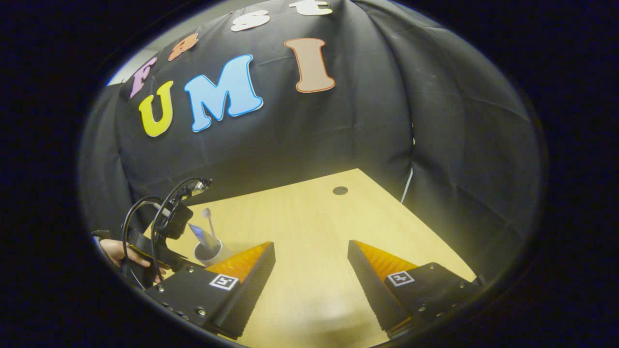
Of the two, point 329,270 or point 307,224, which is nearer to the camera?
point 329,270

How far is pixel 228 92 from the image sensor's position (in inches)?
17.90

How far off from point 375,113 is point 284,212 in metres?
0.531

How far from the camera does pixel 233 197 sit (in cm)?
65.4

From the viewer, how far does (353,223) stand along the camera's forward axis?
1.135ft

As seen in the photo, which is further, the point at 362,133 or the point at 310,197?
the point at 362,133

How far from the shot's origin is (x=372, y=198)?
16.86 inches

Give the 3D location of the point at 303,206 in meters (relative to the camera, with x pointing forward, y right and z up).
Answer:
(0.447, -0.016, -0.090)

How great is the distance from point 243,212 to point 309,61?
0.664 metres

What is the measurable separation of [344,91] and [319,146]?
0.886ft

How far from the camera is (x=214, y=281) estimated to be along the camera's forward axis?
6.0 cm

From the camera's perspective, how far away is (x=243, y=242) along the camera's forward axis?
331 mm

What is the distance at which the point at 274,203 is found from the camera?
49.3cm

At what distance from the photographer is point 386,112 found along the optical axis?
517 millimetres

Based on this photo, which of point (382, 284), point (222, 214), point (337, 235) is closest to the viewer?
point (382, 284)

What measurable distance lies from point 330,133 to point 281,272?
53.4 centimetres

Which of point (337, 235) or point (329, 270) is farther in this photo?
point (337, 235)

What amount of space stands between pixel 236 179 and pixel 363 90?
66.8cm

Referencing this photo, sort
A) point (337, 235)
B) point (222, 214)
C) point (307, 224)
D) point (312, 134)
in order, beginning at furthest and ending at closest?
point (312, 134), point (222, 214), point (307, 224), point (337, 235)

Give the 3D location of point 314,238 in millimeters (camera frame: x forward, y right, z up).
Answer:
(317, 10, -148)

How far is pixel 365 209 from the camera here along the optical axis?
1.273 ft

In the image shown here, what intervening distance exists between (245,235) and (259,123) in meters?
0.436

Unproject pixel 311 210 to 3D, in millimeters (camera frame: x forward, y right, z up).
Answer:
(419, 6, -99)
